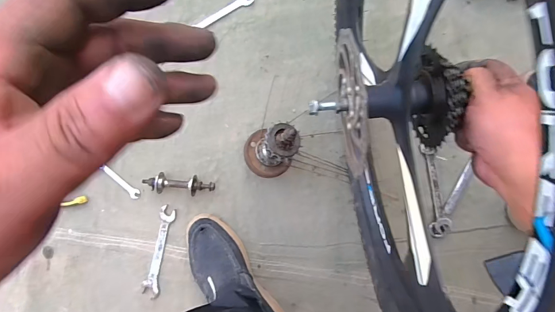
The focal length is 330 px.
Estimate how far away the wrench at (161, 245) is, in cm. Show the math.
Edges: (168, 206), (149, 291)
Actual size across the view ≈ 17.3 cm
Apparent size = √((168 - 149)² + (291 - 206)²) = 87 px
Distance from the camera = focal length · actual size / apparent size = 330 · 17.3 / 87 = 65.6 cm
